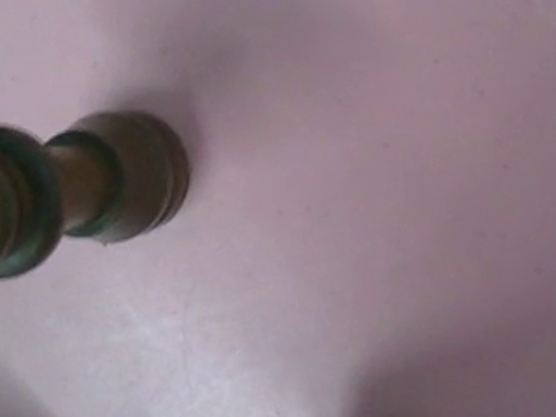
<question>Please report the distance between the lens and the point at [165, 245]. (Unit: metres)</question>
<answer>0.107 m</answer>
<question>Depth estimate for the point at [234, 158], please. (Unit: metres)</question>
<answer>0.102 m</answer>
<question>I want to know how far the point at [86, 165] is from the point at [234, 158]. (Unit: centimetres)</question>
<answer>2.1 cm</answer>
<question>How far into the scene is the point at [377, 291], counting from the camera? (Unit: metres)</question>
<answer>0.098 m</answer>
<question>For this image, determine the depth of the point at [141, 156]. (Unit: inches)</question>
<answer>3.8 in</answer>
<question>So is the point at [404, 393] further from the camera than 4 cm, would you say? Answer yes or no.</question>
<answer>Yes</answer>
